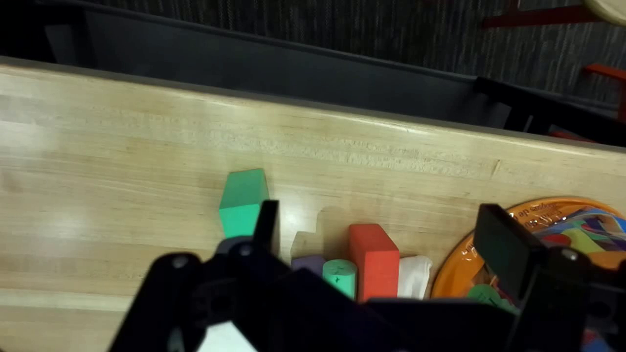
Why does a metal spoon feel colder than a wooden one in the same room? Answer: Metal conducts heat away from your hand faster than wood does.
Determine the distance from the point at [324, 234] to the point located at [452, 278]. (in centimeters) Answer: 17.2 centimeters
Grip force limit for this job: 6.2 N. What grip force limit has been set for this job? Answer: The grip force limit is 6.2 N.
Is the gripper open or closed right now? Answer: The gripper is open, with its two fingers spread apart.
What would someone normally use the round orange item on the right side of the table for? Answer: Holding small items
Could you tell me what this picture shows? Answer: A black gripper hovers over a light wooden table with several colored blocks and an orange container of colorful items.
How do the point located at [452, 278] and the point at [357, 89] compare, which is closer to the camera? Answer: the point located at [452, 278]
